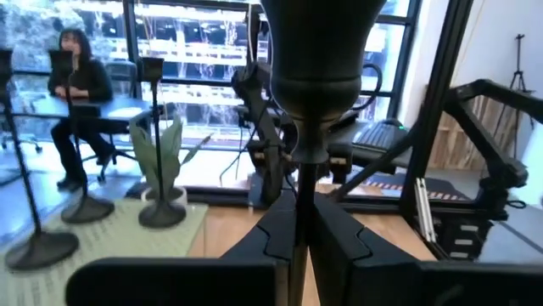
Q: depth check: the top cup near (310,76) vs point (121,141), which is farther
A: point (121,141)
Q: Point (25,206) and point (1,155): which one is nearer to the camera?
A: point (25,206)
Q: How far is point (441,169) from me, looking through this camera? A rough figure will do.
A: 3.4 meters
